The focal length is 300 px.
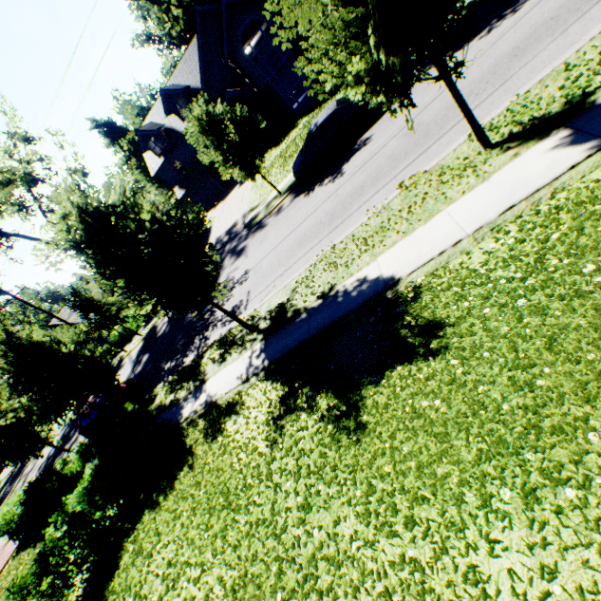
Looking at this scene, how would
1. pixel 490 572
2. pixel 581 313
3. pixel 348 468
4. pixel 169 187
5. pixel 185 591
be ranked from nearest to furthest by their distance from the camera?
pixel 490 572
pixel 581 313
pixel 348 468
pixel 185 591
pixel 169 187

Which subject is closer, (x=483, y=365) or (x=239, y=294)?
(x=483, y=365)

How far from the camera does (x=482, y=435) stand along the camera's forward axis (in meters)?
3.37

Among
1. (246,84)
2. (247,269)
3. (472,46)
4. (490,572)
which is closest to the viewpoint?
(490,572)

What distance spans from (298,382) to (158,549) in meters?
4.58

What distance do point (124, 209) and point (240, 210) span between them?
59.2 ft

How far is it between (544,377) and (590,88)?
5.67 meters

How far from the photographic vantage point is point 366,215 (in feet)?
29.8

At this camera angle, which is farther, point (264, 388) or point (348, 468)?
point (264, 388)

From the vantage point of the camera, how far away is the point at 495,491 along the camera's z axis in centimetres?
299

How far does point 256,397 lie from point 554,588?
6.20 m

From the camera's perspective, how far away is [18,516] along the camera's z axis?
14.4 metres

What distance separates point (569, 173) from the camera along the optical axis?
4753mm

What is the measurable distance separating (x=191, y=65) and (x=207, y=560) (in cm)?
3955

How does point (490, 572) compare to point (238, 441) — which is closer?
point (490, 572)

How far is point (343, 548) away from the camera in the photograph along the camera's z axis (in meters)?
3.71

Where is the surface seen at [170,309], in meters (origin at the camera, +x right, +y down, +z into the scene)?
(-3.70, 0.26, 8.63)

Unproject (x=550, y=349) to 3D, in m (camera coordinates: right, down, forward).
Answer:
(2.81, 0.55, 3.43)

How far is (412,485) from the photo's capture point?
353 cm

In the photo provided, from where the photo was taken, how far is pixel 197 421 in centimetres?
941

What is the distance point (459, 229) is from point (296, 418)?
15.7 feet

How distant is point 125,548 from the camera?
7.50m

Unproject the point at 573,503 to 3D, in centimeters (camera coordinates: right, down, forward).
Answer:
(228, 169, 255)
